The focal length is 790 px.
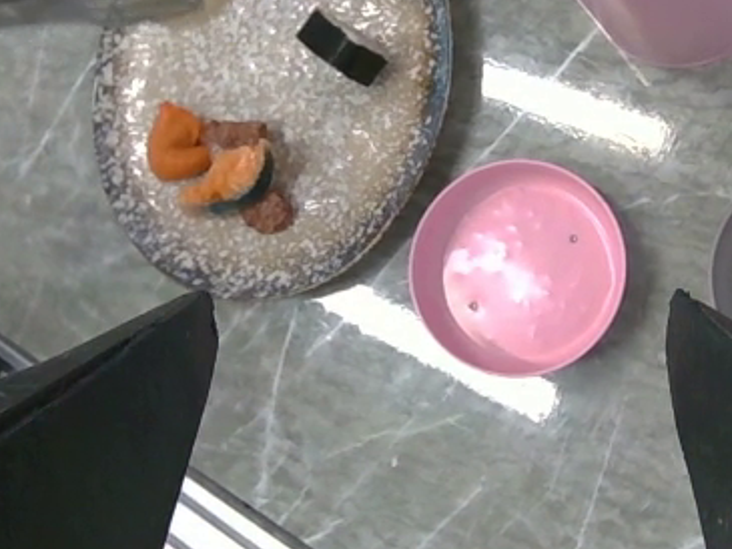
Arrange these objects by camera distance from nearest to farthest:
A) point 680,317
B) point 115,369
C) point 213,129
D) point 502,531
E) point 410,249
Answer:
point 115,369, point 680,317, point 502,531, point 410,249, point 213,129

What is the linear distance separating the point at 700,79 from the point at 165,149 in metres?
0.33

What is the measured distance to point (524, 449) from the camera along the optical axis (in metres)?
0.42

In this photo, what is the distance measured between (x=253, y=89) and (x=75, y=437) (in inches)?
16.88

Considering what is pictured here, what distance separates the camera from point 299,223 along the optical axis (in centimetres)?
48.9

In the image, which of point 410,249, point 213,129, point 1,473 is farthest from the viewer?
point 213,129

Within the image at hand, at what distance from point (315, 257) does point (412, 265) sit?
0.08 m

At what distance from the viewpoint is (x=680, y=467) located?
15.04 inches

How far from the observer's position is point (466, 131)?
0.44 m

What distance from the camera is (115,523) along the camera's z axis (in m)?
0.12

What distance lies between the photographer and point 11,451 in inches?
3.58

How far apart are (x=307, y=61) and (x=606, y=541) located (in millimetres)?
324

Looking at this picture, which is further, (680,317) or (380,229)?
(380,229)

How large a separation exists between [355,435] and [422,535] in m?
0.07

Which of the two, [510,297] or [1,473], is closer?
[1,473]

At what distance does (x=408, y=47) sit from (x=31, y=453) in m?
0.39

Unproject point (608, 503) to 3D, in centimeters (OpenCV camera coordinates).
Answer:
(12.4, 11.7, 40.0)

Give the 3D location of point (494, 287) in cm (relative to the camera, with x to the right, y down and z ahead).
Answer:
(6.9, 0.7, 42.0)

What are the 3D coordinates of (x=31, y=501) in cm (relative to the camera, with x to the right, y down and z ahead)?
(-3.7, 2.5, 9.5)

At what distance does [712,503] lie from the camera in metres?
0.12

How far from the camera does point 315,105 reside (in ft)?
1.59

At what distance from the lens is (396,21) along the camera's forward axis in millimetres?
457

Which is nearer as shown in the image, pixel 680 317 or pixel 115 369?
pixel 115 369
